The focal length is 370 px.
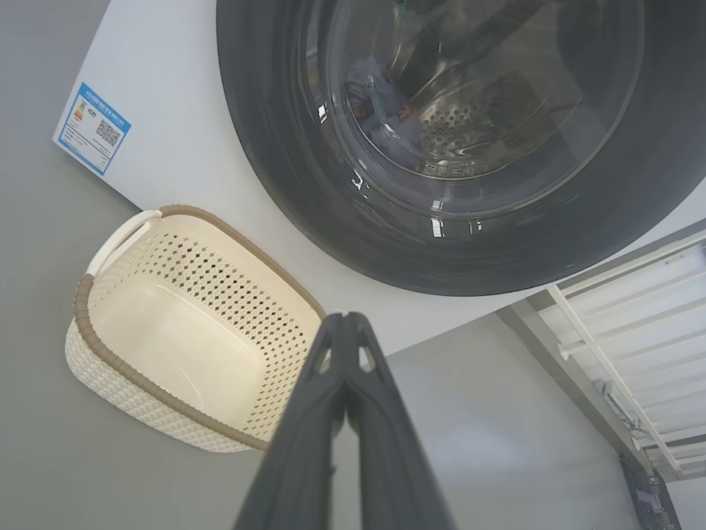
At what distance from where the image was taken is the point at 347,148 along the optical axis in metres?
0.40

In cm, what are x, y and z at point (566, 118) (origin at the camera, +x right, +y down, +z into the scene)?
(21.3, -14.7, 36.3)

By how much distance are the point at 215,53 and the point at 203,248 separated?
23.3cm

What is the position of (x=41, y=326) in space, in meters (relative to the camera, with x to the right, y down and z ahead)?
(-0.335, 0.066, 0.392)

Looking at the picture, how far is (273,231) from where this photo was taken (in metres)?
0.50

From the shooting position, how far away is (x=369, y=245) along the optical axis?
433 millimetres

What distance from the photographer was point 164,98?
1.312 ft

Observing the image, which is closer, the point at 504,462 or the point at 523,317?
the point at 504,462

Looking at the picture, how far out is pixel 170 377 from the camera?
47.1cm

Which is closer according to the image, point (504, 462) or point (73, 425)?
point (73, 425)

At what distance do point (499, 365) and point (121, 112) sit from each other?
1276 mm

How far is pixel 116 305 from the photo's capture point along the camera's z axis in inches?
18.04

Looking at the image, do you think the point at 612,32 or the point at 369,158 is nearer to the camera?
the point at 612,32

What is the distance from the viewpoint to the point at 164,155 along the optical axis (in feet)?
1.48

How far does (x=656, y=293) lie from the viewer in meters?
1.46

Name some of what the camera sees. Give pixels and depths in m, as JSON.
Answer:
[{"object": "basket", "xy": [121, 373], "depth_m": 0.313}, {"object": "white railing", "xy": [703, 297], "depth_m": 1.423}]

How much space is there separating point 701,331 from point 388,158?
184.3 cm

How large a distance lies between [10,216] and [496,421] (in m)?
1.16
